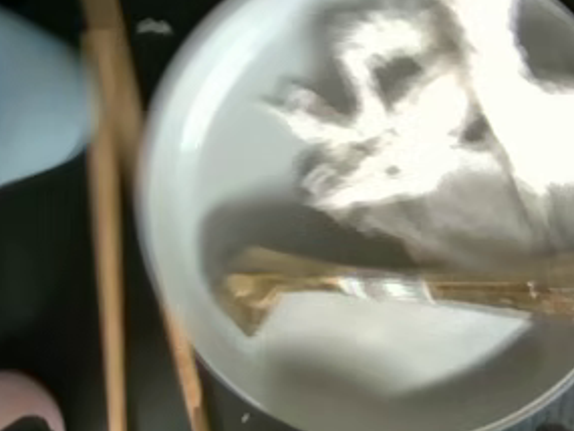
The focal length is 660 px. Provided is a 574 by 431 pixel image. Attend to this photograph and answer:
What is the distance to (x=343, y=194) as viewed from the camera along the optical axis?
0.265 meters

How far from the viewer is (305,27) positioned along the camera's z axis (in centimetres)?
25.9

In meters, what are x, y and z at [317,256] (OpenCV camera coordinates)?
(0.012, 0.017, 0.270)

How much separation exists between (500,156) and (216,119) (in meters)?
0.113

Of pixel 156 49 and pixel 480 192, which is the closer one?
pixel 480 192

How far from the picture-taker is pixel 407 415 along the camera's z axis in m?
0.259

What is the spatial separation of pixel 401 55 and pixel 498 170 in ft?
0.189

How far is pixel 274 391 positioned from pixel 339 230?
7.1cm

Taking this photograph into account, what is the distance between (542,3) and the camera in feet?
0.739

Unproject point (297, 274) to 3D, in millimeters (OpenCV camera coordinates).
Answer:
(4, 23, 255)

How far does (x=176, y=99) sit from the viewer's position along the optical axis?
0.263 m

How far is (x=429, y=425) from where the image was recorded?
25.2 centimetres

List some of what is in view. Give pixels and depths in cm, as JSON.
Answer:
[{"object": "round white plate", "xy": [250, 156], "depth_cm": 27.2}]

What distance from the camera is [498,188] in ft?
0.815

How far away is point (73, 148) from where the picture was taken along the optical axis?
27.7 centimetres

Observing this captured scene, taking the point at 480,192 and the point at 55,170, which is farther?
the point at 55,170

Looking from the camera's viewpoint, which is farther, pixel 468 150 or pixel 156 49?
pixel 156 49

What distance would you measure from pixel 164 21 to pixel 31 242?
0.119 m
